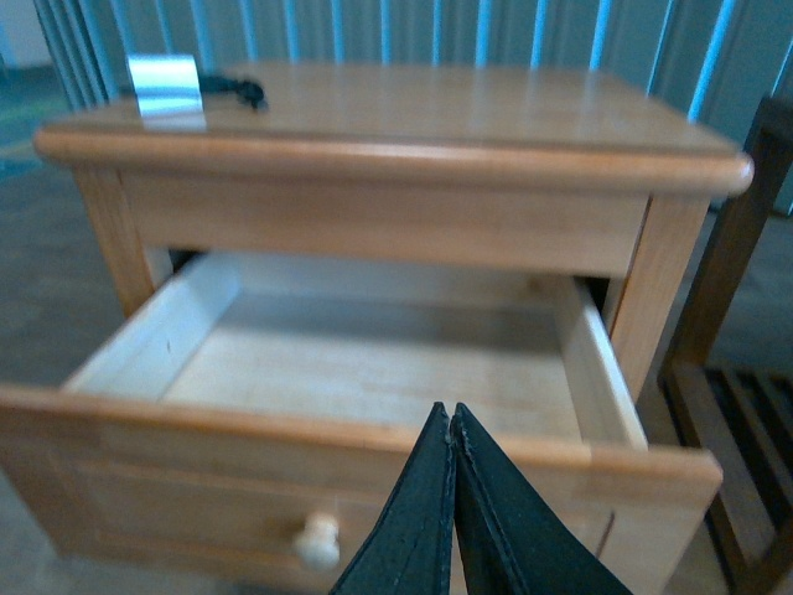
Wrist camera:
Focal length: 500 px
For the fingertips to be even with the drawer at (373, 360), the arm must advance twenty-eight centimetres.
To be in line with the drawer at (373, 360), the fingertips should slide three centimetres to the left.
